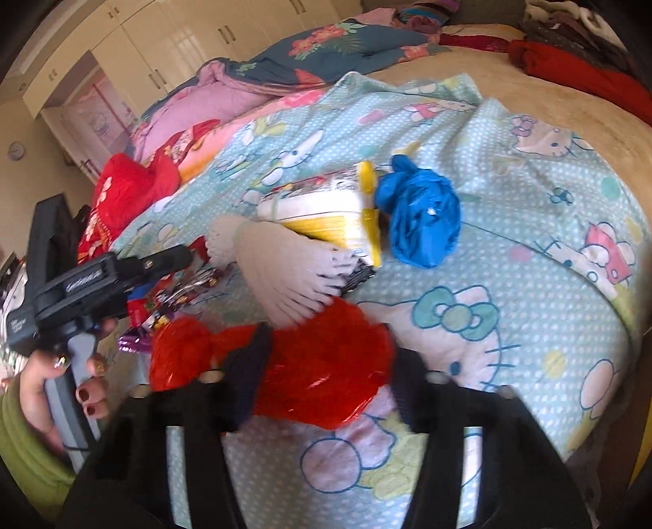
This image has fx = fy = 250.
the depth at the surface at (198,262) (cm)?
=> 21.3 cm
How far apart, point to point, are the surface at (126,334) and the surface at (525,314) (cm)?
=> 28.0 cm
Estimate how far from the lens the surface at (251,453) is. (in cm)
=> 10.8 cm
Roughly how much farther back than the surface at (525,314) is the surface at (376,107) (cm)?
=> 18.8 cm
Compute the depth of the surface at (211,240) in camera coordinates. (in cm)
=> 18.2 cm
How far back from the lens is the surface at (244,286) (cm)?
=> 19.8 cm
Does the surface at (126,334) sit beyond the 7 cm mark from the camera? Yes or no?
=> Yes
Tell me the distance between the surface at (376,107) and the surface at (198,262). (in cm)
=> 29.5 cm
